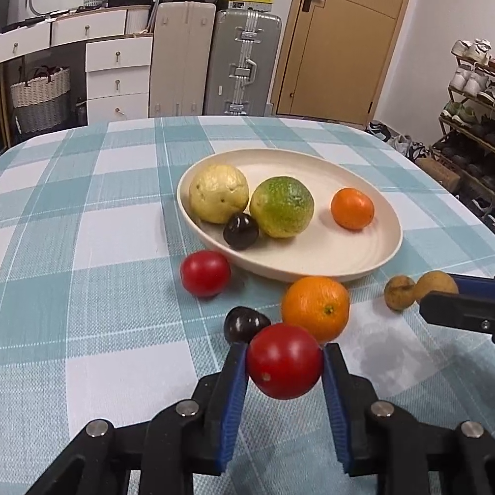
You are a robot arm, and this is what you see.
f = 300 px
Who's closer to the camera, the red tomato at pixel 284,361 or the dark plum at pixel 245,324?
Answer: the red tomato
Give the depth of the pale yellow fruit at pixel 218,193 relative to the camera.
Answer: 207 millimeters
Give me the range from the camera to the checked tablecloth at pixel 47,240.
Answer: 194 millimeters
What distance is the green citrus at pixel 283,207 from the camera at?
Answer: 209 millimeters
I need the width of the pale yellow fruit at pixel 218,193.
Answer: 47 millimeters
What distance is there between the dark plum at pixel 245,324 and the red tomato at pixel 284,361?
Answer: 57 millimeters
